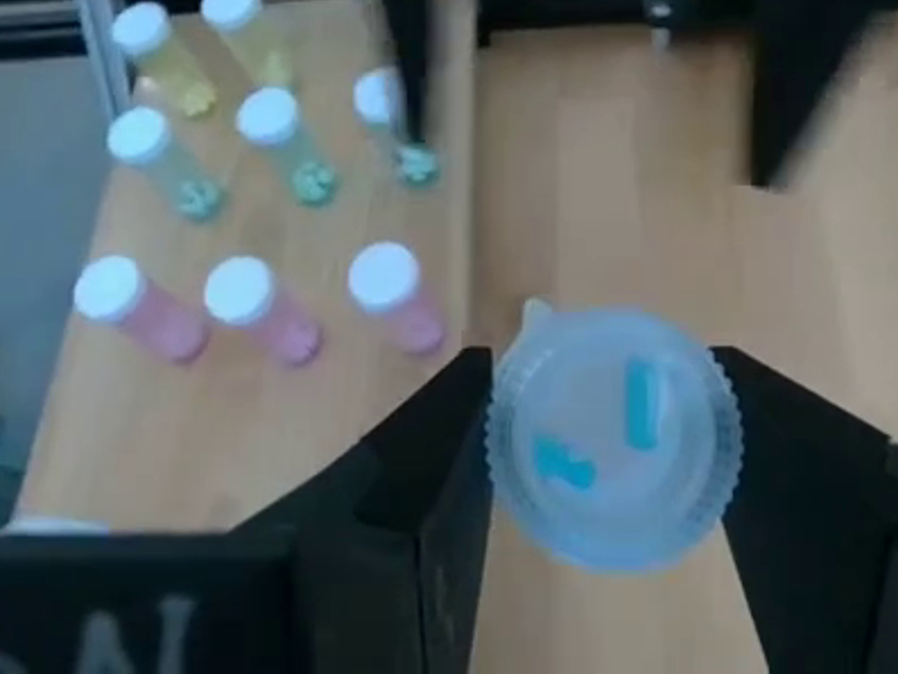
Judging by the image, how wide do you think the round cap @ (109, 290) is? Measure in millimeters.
Something like 26 mm.

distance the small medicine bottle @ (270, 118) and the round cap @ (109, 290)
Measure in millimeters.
approx 97 mm

